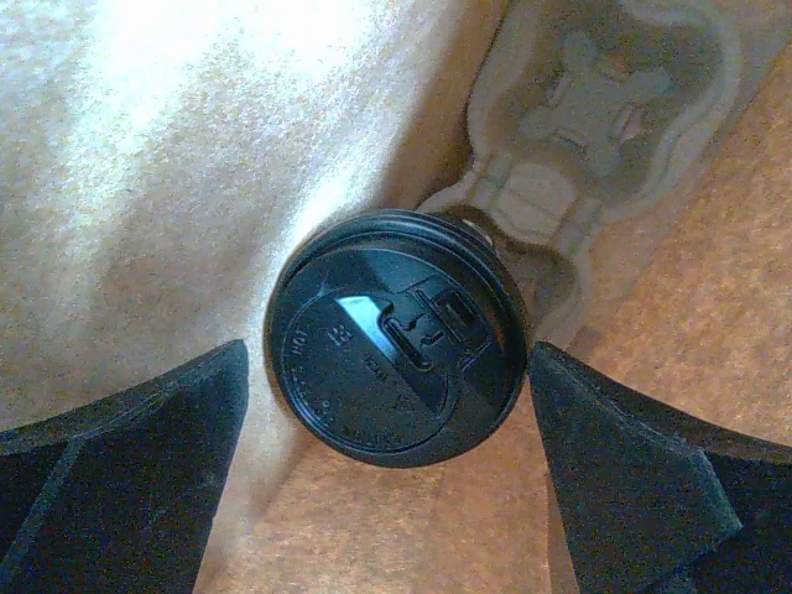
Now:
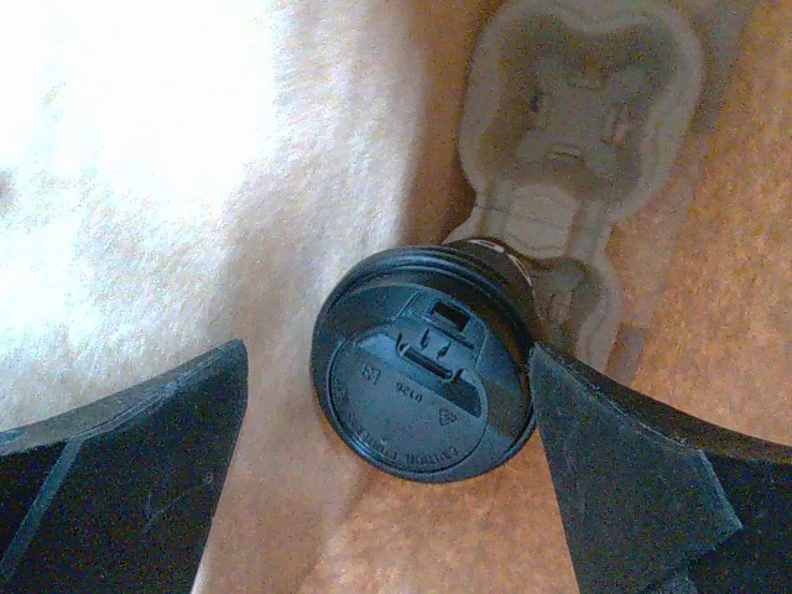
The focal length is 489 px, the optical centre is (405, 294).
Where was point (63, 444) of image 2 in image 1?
on the gripper
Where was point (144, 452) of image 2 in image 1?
on the gripper
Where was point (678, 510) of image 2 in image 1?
on the gripper
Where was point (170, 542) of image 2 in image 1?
on the gripper
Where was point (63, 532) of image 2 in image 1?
on the gripper
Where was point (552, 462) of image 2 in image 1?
on the gripper
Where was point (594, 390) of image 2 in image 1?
on the gripper
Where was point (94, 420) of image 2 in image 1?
on the gripper
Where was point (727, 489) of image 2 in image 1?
on the gripper
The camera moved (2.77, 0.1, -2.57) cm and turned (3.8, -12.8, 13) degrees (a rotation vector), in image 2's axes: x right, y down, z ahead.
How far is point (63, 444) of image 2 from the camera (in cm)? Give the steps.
Same point in image 1: it moves with the camera, so can't triangulate
Depth ~ 7.2 cm
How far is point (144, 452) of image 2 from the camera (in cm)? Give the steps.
Same point in image 1: it moves with the camera, so can't triangulate
Depth ~ 9.2 cm
